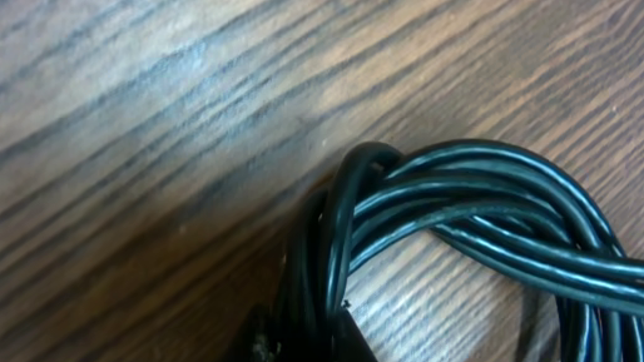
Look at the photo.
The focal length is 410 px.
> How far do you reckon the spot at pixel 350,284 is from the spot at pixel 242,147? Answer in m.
0.046 m
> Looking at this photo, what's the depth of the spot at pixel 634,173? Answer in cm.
14.0 cm
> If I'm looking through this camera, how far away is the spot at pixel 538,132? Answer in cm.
12.8 cm
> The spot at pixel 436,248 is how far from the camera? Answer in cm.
11.7 cm
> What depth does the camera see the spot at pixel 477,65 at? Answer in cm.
12.1 cm
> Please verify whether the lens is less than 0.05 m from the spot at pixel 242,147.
no
